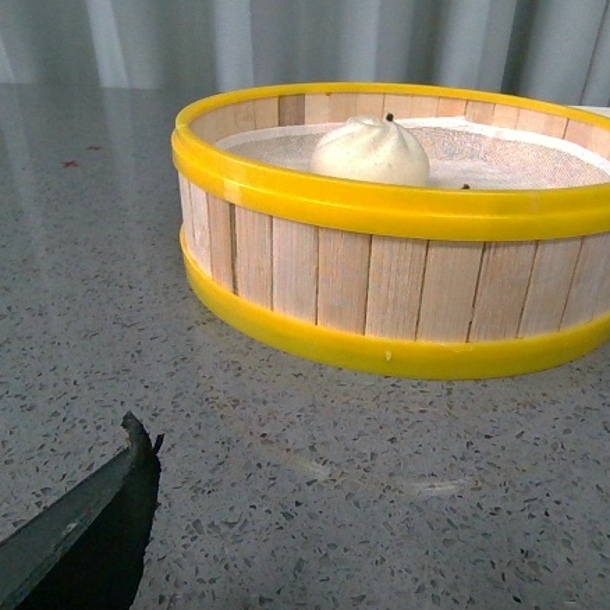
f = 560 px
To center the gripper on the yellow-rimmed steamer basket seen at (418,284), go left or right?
Right, no doubt.
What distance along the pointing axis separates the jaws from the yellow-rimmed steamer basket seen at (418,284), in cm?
The yellow-rimmed steamer basket seen at (418,284): 9 cm.
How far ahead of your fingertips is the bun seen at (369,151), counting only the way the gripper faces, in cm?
18 cm forward.
